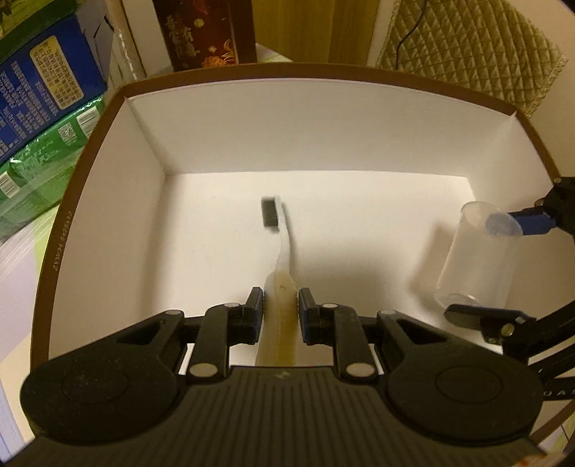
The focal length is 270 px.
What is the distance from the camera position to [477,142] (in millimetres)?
200

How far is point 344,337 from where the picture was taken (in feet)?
0.257

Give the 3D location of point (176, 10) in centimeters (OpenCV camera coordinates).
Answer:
(-12.0, -24.8, 20.8)

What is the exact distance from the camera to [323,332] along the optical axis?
9.9 cm

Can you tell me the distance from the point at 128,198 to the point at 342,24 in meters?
0.664

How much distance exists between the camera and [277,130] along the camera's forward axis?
206mm

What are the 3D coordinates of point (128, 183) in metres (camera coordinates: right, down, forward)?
(-0.117, -0.035, 0.179)

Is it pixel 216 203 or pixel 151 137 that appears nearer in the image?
pixel 151 137

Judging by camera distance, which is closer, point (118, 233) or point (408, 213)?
point (118, 233)

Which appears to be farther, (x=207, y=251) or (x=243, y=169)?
(x=243, y=169)

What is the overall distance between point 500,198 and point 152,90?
12.69 inches

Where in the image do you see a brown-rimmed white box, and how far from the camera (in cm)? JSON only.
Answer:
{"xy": [223, 137], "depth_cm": 21.0}

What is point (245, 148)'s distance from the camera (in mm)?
224

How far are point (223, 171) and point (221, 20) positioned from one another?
177 mm

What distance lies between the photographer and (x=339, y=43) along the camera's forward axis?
58.0 cm

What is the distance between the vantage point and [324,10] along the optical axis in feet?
1.490

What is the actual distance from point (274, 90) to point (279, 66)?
2.0 centimetres

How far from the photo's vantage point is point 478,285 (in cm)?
12.1
